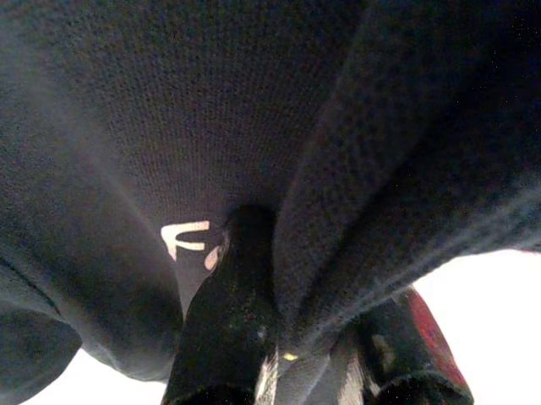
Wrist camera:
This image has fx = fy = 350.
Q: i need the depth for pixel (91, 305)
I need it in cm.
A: Close to 15cm.
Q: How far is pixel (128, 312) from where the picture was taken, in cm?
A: Pixel (128, 312) sits about 16cm away.
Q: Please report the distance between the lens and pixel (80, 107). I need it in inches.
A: That's 3in.
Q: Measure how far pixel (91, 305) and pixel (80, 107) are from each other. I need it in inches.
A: 4in
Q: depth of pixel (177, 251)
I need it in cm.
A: Looks like 12cm.
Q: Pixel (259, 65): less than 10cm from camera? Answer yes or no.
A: yes
